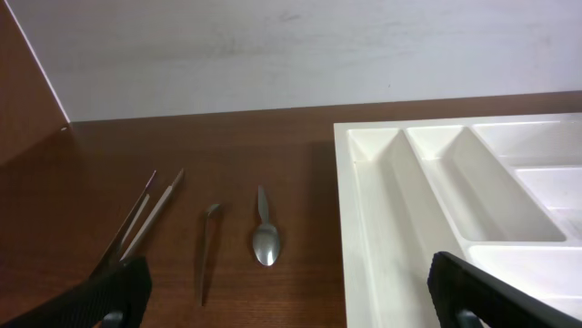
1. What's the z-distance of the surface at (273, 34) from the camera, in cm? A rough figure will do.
53 centimetres.
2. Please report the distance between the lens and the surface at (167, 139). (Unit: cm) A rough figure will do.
53 centimetres.
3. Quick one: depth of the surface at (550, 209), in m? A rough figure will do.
0.31 metres.
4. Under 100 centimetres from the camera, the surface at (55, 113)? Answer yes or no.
Yes.
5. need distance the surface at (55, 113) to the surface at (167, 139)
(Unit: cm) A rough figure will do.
30 centimetres.
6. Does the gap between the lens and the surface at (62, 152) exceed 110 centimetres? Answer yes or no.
No.
